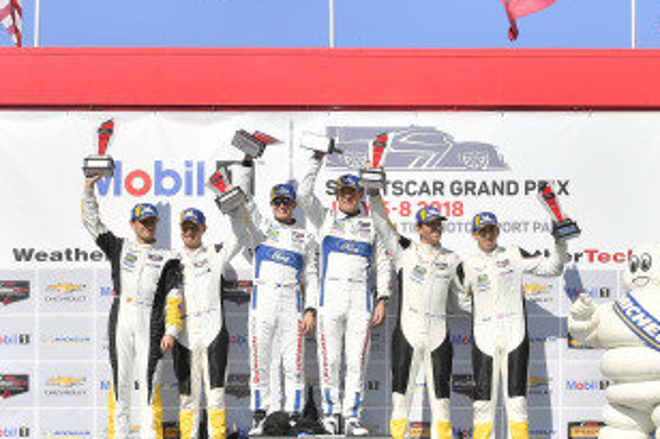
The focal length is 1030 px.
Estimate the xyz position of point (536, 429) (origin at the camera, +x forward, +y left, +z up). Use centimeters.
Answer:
(676, -137, -139)

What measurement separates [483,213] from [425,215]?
54cm

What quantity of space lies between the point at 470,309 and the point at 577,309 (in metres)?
0.75

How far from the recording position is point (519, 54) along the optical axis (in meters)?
7.05

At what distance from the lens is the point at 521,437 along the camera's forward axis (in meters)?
6.13

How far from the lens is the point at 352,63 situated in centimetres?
702

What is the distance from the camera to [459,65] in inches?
277

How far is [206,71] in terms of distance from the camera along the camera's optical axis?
7003 millimetres

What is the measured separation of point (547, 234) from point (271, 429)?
7.68ft

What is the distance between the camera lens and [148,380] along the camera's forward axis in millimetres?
6257

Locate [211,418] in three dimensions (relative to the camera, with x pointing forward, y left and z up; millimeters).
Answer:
(6179, 720, -1207)

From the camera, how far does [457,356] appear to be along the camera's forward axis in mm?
6819

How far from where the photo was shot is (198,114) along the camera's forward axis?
23.0 ft

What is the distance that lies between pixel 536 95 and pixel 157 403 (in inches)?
128

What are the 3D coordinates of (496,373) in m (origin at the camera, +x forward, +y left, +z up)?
(6.24, -1.01, -0.94)

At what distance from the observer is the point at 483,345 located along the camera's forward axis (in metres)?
6.18

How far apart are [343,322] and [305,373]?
2.05 ft

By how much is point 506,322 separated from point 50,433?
10.1ft
